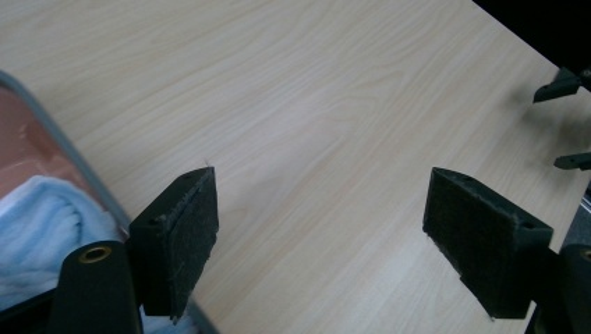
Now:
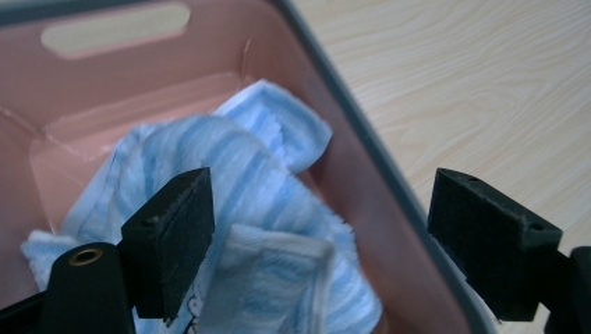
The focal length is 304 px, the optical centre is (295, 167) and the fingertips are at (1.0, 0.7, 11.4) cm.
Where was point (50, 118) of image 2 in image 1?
out of view
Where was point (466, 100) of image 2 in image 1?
[323, 115]
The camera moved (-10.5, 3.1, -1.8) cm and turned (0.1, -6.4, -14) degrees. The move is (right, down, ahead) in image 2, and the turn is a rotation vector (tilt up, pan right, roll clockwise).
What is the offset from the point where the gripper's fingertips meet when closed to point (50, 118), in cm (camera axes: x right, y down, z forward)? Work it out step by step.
In image 1: out of view, so can't triangulate
Depth ≈ 20.4 cm
Right of the camera ≈ -16.7 cm
Down from the camera ≈ -3.3 cm
From the fingertips = (right, down, depth) − fingertips = (-16.7, -3.3, 20.4) − (1.0, 0.7, 11.4) = (-17.7, -4.0, 9.0) cm
Between the fingers? no
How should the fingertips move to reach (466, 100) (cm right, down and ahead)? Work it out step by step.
In image 1: (323, 115)
Lens distortion: small
Without the rotation = (323, 115) rotated by (-0.1, 6.4, 14) degrees = (369, 127)
Parallax in x = 369 − 466 = -97 px
Pixels from centre = 369 − 295 = 74 px
Depth = (focal length × move right − pixels from centre × move ahead) / parallax = (304 × (-10.5) − 74 × (-1.8)) / (-97) = (-3192 − (-133.2)) / (-97) = -3058.8 / (-97) = 31.5 cm
Right of the camera ≈ 17.9 cm
Down from the camera ≈ -7.0 cm
From the fingertips = (right, down, depth) − fingertips = (17.9, -7.0, 31.5) − (1.0, 0.7, 11.4) = (16.9, -7.7, 20.1) cm
Between the fingers? no
